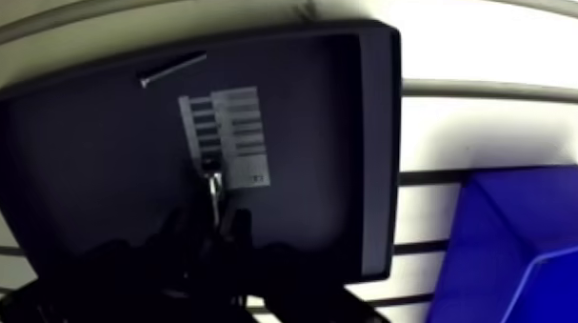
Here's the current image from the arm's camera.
### Work out how far pixel (318, 39) is from the camera's viewpoint. Report lengths in centimeters. Round it. Tell me briefly.
About 15 centimetres.

### how far is pixel (447, 292) from pixel (37, 82) in real life
Report lengths in centimeters. Round it. Answer in a sentence.
They're about 25 centimetres apart.

### How far away from the viewer does pixel (474, 215) sit, in centimeters? Round it. Tell me briefly.
About 17 centimetres.

### Work out how far pixel (318, 39) is from pixel (507, 151). Report lengths in centimeters. Round it. Tell me briefly.
~12 centimetres

### If you measured from the camera, would pixel (447, 292) or pixel (80, 89) be closer? Answer in a sentence.
The closer one is pixel (80, 89).

